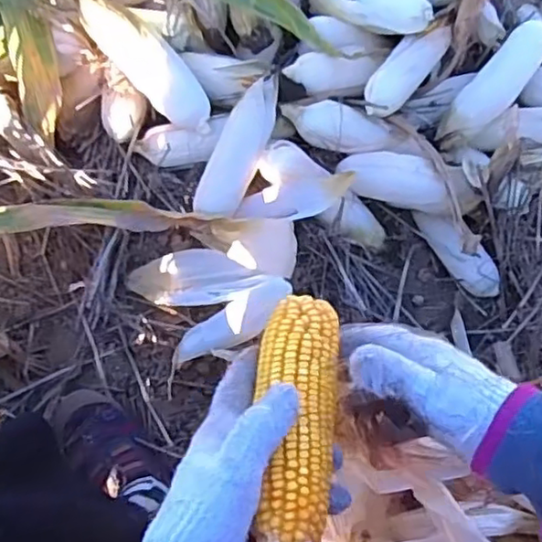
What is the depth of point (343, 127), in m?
0.849
